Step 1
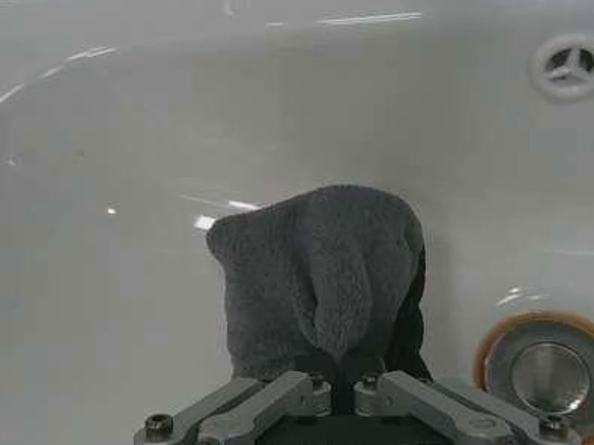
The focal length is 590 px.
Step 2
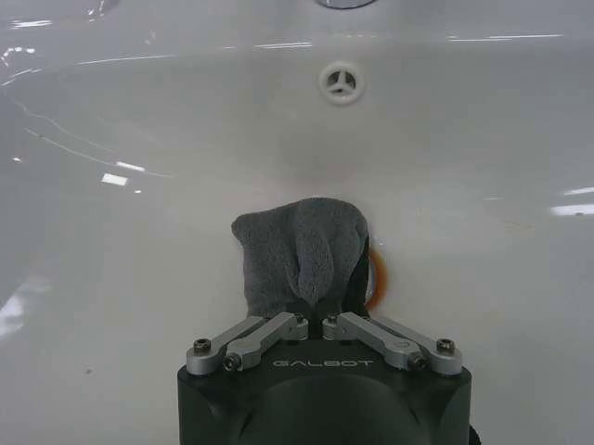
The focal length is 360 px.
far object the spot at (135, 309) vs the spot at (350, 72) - The spot at (135, 309).
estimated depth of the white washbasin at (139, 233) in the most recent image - 11.3 inches.
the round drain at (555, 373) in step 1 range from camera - 10.4 inches.
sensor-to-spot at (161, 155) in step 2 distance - 11.1 inches.
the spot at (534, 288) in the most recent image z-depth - 9.2 inches.
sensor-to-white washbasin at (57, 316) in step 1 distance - 11.9 inches.
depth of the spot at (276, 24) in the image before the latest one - 10.3 inches.
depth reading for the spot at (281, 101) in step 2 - 9.7 inches.
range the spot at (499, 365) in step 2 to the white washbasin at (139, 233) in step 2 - 10.7 inches.
